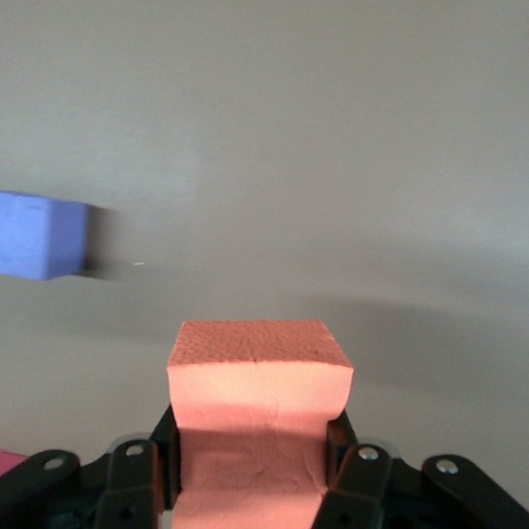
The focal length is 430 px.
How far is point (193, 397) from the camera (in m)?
0.131
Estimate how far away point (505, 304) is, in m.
0.367
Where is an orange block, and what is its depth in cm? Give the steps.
Pixel: (258, 388)
Edge pixels: (177, 424), (325, 424)
Span in pixels = 325 − 177 = 148 px
Real span ≈ 4.7 cm
Distance = focal length × real span ÷ span in pixels = 430 × 4.7 ÷ 148 = 13.7 cm
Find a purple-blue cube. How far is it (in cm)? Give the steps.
Pixel: (15, 234)
Edge pixels: (17, 276), (27, 194)
Span in pixels = √((27 − 17)² + (276 − 194)²) = 83 px
Real span ≈ 6.0 cm
Distance = focal length × real span ÷ span in pixels = 430 × 6.0 ÷ 83 = 31.1 cm
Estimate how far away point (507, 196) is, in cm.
35.5
